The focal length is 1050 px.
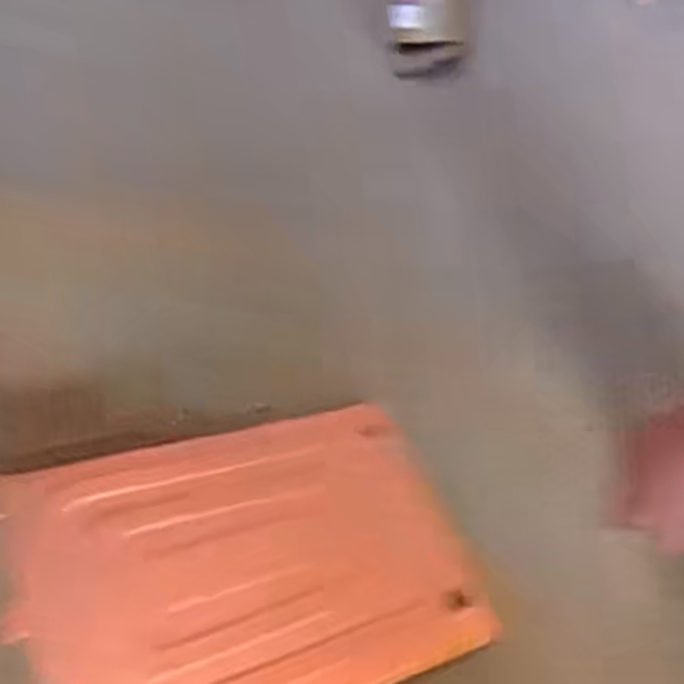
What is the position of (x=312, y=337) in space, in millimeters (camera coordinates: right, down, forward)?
(-31, -3, 1072)

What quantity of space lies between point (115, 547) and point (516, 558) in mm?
308

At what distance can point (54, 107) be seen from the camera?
4.370 ft

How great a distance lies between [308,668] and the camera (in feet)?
2.455

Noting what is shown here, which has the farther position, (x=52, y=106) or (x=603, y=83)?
(x=603, y=83)

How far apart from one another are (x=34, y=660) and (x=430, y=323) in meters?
0.528

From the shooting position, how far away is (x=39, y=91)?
132.0 cm

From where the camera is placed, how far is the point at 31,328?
1029 mm

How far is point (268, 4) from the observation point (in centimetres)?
157.6

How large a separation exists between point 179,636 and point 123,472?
15.4 centimetres

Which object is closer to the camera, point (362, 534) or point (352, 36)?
point (362, 534)

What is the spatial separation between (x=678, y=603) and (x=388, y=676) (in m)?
0.240

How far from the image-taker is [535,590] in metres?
0.794

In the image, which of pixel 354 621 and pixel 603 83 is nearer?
pixel 354 621

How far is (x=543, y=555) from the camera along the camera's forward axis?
804mm

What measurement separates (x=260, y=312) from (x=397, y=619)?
0.394m

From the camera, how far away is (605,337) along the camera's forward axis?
3.548 feet

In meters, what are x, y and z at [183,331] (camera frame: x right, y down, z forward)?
(-0.158, -0.010, 1.054)

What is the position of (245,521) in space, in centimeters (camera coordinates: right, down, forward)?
(-7.5, 14.0, 81.1)

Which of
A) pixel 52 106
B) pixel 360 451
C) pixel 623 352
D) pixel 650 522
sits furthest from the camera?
pixel 52 106

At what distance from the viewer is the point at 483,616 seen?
0.783 metres

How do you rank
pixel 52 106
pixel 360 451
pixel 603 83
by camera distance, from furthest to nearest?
pixel 603 83, pixel 52 106, pixel 360 451

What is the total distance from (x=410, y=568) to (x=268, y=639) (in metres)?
0.122
